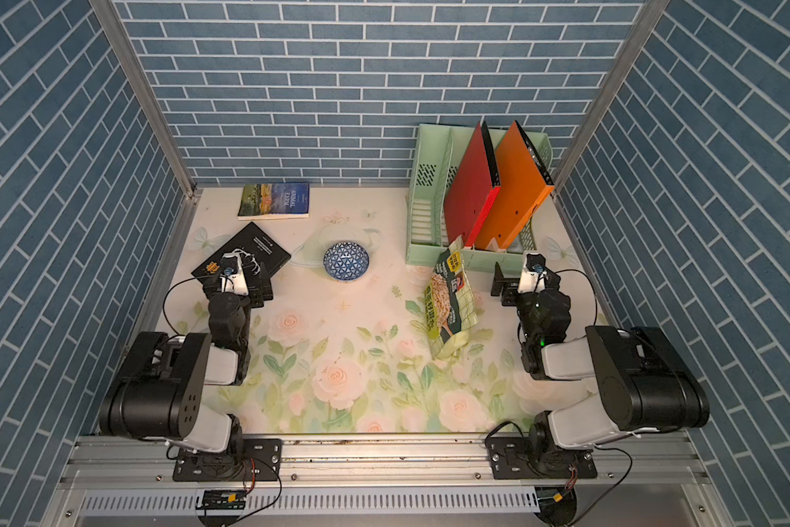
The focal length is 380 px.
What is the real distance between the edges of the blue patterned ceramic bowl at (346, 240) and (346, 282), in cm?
10.9
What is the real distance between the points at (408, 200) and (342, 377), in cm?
58.6
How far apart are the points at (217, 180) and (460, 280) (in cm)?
85.4
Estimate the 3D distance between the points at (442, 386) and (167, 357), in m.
0.579
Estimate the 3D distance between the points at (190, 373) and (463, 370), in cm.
61.7
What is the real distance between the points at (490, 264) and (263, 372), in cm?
61.7
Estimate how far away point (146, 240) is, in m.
1.033
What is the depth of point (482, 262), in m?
1.007
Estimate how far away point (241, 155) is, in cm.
117.6
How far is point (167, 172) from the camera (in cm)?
115.1
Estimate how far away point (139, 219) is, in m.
0.991
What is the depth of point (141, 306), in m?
1.008
